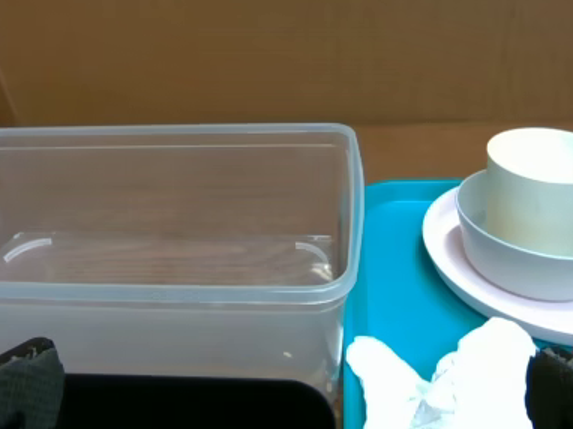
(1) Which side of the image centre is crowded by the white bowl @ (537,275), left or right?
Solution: right
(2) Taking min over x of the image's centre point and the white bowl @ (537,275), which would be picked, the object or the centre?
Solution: the centre
